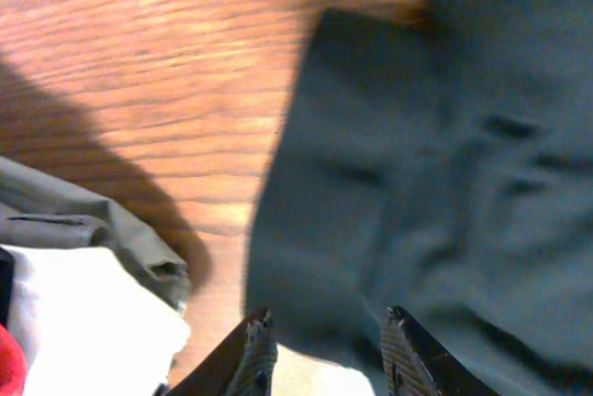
Input: Fingertips: closer than 20cm to the white garment at 100,336?
Output: yes
Input: How much lateral travel brings the tool tip in line with the black garment at 469,201? A rough figure will do.
Output: 8cm right
Input: How far ahead of the fingertips, in the direction they point, is the black garment at 469,201? A rough figure will do.
Output: 10cm
